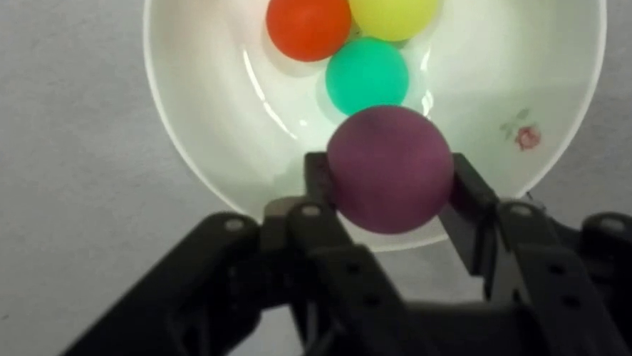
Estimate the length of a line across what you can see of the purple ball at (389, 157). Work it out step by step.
Actual span ≈ 4.0 cm
Endpoints: (381, 106), (401, 233)
Span in the image = √((401 - 381)² + (233 - 106)²) = 129 px
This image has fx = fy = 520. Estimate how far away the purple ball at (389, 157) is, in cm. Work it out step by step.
Distance from the camera = focal length · actual span / span in the image = 520 · 4.0 / 129 = 16.1 cm
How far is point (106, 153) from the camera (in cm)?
31.2
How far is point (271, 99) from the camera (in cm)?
27.1
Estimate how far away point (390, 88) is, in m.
0.238
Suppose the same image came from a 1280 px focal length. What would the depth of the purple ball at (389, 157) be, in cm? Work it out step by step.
Distance from the camera = focal length · actual span / span in the image = 1280 · 4.0 / 129 = 39.7 cm
